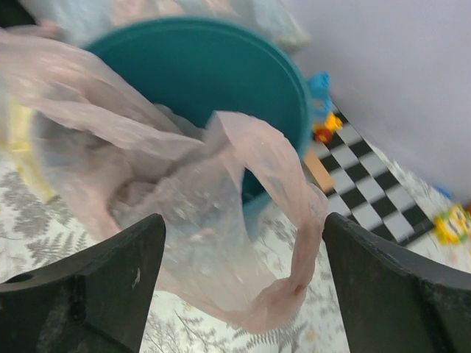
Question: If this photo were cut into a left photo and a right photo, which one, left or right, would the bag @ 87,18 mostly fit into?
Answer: Left.

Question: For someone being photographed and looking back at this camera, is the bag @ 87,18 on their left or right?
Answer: Right.

